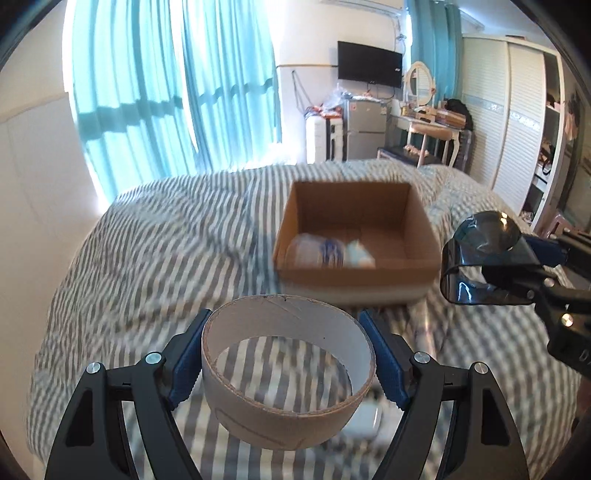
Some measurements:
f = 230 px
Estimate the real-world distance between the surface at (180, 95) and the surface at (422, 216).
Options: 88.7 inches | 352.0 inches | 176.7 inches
88.7 inches
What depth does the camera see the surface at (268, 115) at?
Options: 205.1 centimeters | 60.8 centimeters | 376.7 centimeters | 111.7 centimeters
205.1 centimeters
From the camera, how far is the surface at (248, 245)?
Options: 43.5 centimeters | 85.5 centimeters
43.5 centimeters
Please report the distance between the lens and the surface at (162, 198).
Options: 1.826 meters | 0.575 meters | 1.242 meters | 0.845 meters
0.575 meters
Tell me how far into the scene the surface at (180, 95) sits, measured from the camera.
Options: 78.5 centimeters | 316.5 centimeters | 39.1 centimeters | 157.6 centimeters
157.6 centimeters
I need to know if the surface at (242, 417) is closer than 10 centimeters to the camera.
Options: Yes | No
Yes
